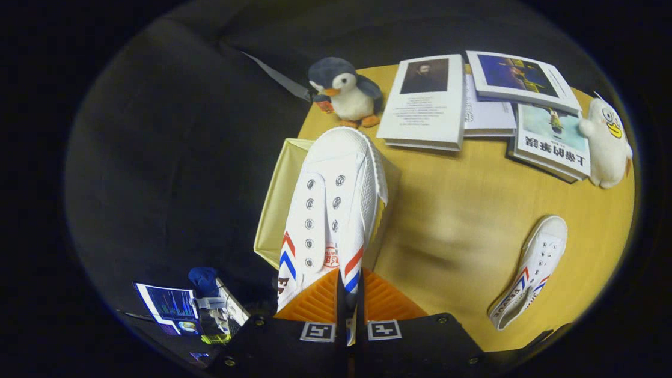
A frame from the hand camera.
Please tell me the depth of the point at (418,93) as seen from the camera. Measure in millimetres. It's about 336 millimetres away.
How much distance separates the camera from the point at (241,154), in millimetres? Estimated at 896 millimetres.
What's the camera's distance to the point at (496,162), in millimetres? Roughly 285 millimetres from the viewpoint.
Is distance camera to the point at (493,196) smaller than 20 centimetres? no
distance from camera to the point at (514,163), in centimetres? About 25.8 centimetres.
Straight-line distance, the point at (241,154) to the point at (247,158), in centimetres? Roughly 4.5 centimetres in a straight line.
